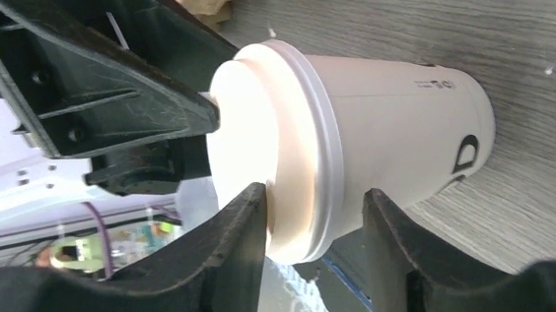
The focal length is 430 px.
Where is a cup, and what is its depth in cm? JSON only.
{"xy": [384, 135], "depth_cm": 15.5}
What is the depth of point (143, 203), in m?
0.798
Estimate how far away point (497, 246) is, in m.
0.214
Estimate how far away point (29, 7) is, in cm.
16.7
